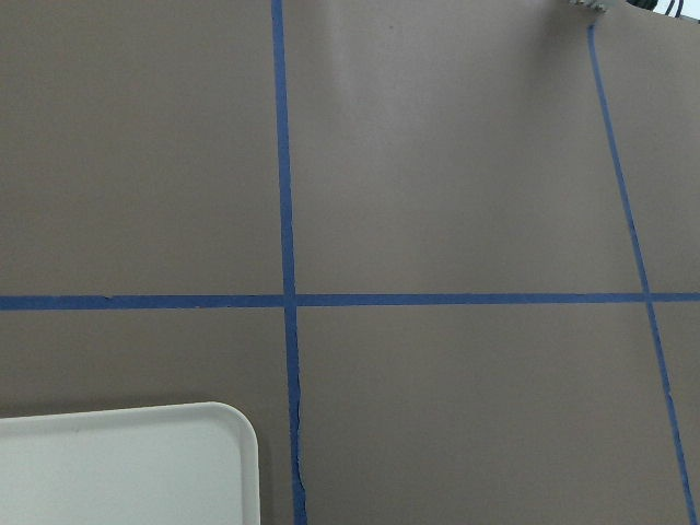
1. So which is further, pixel 471,111 or pixel 247,311?
pixel 471,111
2. For this image, is the camera closer to pixel 423,397 or not, when compared with pixel 667,126? True or false?
true
3. Find how much deeper pixel 614,470 is than pixel 253,426 in this image. (Unit: mm) Number only.
103
4. Estimate depth: pixel 467,365. (Unit: mm) Number only.
455
5. What's the as-the-crow-flies distance from pixel 471,111 to pixel 423,397 in mm? Number only.
298
6. Distance from pixel 667,126 to pixel 614,470 in mm? Number only.
432
7. What distance is there between pixel 253,426 and pixel 247,311 in mm? Number only.
86
